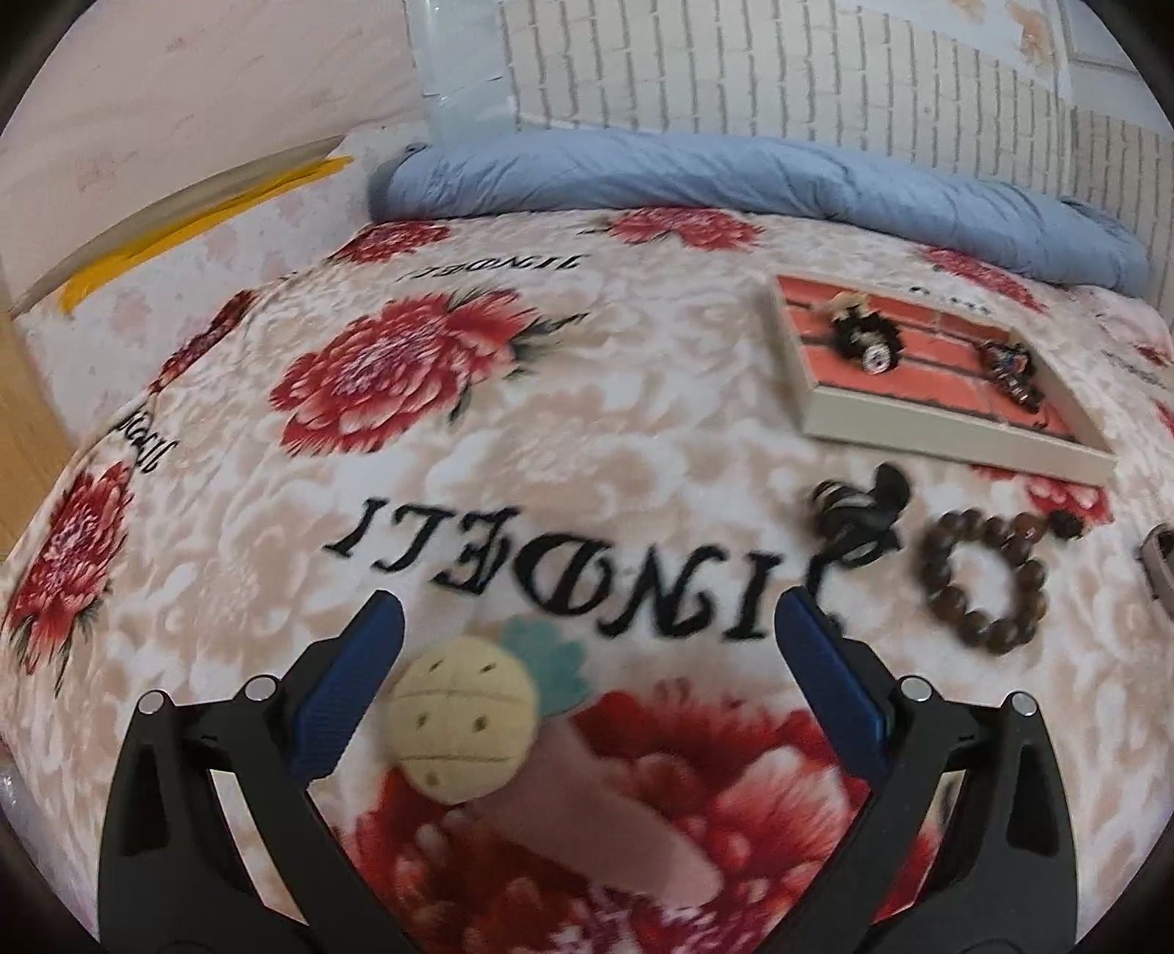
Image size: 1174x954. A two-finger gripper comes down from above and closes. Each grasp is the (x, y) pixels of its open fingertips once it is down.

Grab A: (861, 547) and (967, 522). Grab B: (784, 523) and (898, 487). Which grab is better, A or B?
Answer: B

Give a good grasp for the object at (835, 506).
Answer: [[803, 528], [906, 515]]

